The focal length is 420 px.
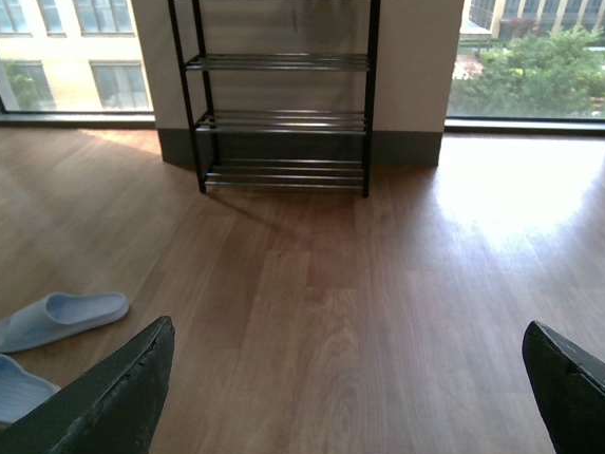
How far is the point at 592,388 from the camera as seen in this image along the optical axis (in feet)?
0.24

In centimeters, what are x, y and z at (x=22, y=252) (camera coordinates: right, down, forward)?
(-67.1, 6.3, 102.0)

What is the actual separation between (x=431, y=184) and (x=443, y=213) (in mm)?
188

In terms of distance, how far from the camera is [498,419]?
2.031ft

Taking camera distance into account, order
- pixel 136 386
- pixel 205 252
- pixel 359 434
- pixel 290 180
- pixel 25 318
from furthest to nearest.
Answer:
pixel 290 180
pixel 205 252
pixel 25 318
pixel 359 434
pixel 136 386

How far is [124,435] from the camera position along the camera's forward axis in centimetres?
7.7

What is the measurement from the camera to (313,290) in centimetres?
88.4

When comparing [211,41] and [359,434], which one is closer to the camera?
[359,434]

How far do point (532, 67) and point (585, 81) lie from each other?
0.703 feet

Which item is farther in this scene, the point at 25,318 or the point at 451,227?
the point at 451,227

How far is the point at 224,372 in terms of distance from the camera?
0.71m

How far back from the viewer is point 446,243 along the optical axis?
1.02 m

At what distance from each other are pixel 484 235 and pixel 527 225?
13.7cm

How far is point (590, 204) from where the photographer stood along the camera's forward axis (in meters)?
1.17

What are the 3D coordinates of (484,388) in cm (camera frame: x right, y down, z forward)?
(29.6, 26.3, 66.6)

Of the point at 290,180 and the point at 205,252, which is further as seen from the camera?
the point at 290,180

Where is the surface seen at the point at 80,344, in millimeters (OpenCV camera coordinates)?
(-407, 217, 774)

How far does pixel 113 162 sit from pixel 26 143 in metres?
0.46

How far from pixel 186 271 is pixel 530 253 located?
2.623 feet

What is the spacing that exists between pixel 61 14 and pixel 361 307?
5.206 ft

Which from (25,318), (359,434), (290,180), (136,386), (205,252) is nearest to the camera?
(136,386)

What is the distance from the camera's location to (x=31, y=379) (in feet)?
2.26

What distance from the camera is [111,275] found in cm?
93.6
